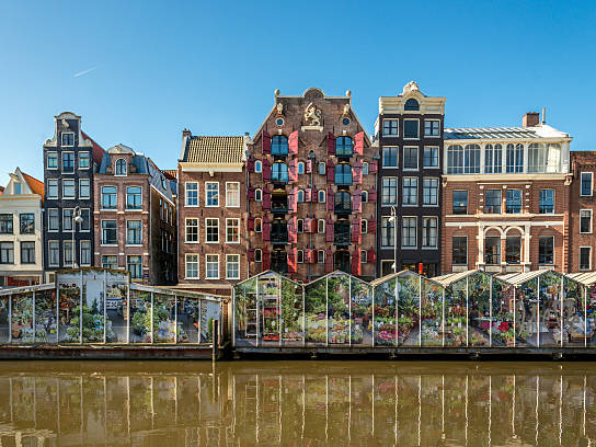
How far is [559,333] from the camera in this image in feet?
68.2

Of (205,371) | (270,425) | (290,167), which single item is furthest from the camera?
(290,167)

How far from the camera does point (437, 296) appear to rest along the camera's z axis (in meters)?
20.9

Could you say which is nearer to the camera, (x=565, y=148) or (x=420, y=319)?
(x=420, y=319)

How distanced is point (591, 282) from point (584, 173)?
1590 centimetres

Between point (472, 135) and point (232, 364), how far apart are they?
97.1 ft

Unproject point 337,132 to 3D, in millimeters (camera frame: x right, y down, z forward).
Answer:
(3654, -8380, 31966)

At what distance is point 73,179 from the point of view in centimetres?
3099

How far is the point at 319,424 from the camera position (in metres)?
13.3

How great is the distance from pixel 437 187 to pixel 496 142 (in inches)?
260

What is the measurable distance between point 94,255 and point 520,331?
33.0 m

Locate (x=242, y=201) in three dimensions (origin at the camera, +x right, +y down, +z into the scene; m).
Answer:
(-5.05, -2.05, 31.66)

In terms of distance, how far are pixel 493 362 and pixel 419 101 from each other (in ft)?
73.4

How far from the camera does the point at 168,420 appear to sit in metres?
13.5

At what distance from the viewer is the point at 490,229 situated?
3192 centimetres

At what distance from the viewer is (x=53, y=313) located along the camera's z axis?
67.5 ft

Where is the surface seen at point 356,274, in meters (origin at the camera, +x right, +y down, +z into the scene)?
(5.20, 4.53, 31.06)

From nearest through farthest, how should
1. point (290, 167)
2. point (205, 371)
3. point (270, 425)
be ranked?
point (270, 425) → point (205, 371) → point (290, 167)

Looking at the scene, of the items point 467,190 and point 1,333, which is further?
point 467,190

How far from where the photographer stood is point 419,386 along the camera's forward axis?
17.4m

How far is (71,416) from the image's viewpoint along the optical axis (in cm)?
1385

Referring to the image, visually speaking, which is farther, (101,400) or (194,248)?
(194,248)

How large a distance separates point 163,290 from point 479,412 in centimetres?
1721
